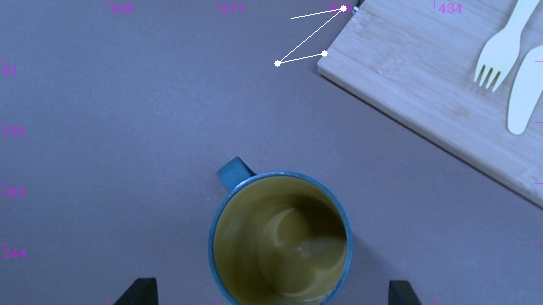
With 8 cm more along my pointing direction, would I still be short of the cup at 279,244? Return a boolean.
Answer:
true
